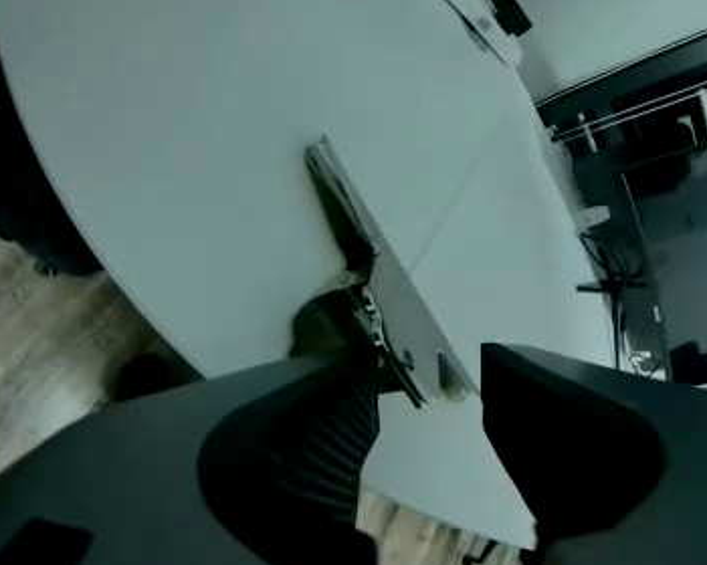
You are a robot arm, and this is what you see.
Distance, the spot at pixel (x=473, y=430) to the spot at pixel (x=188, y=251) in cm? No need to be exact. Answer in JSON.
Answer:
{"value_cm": 20}
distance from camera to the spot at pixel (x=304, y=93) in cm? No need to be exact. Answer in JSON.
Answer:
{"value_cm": 15}
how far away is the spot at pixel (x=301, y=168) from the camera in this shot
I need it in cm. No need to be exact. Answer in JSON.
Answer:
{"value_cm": 15}
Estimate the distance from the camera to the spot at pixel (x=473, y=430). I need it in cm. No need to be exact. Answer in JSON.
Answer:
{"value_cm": 20}
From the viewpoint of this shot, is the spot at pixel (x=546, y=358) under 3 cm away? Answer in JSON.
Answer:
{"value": false}
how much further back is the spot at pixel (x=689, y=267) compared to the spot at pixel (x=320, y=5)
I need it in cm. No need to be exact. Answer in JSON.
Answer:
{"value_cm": 14}
